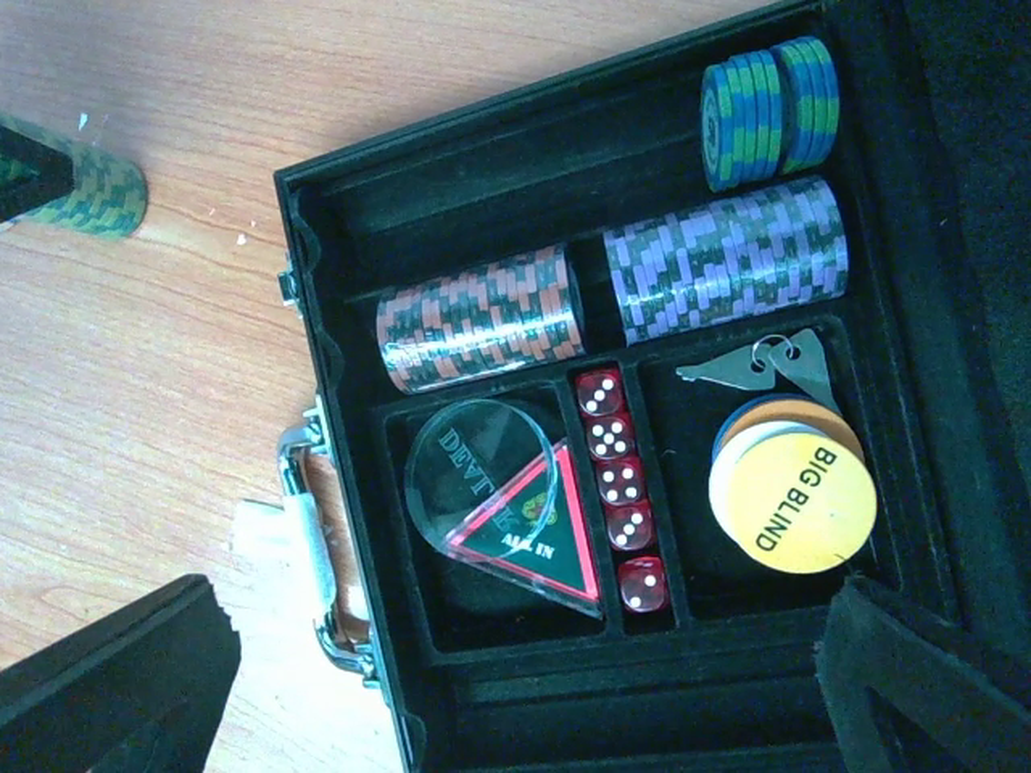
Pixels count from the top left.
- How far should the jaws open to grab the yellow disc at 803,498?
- Measured across, the yellow disc at 803,498 comes to 46 mm.
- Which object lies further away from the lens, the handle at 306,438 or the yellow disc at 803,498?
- Of the handle at 306,438 and the yellow disc at 803,498, the one farther from the camera is the handle.
